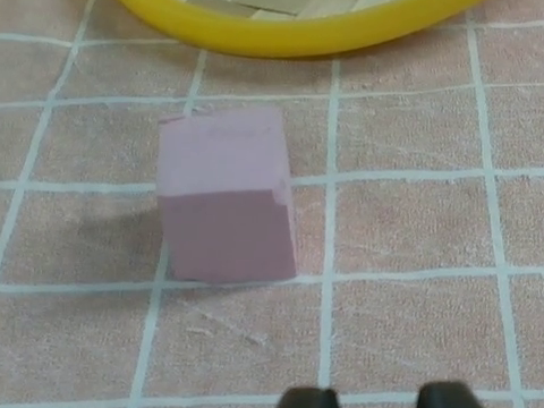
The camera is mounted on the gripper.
### To pick up the pink cube, how wide is it across in cm?
3.4 centimeters

### How far is the pink cube from where the picture was taken in cm?
26.7 centimeters

### I need the length of the pink cube. (Unit: cm)
4.8 centimeters

